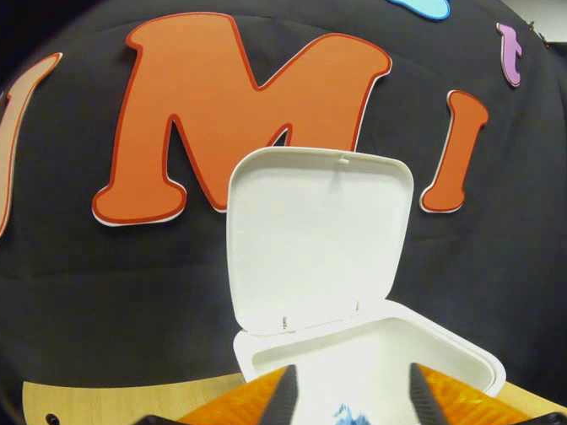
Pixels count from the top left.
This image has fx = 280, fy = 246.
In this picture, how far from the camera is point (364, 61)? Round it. Estimated at 0.33 m.
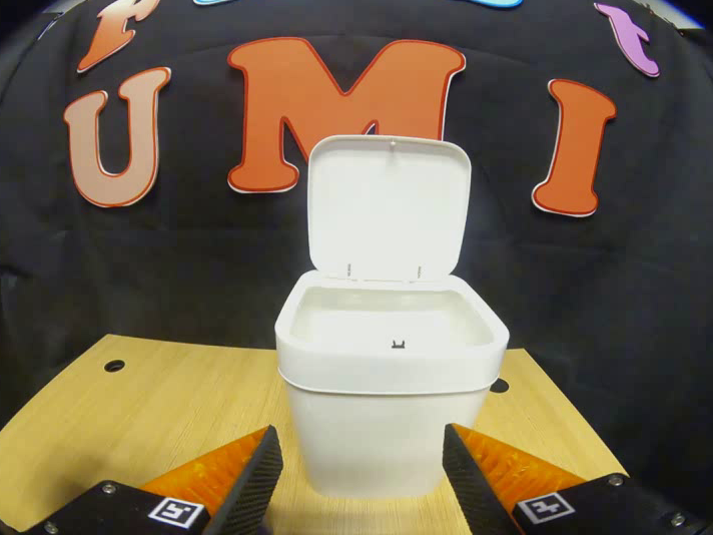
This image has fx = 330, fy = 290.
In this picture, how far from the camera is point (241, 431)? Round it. Estimated at 0.41 m.
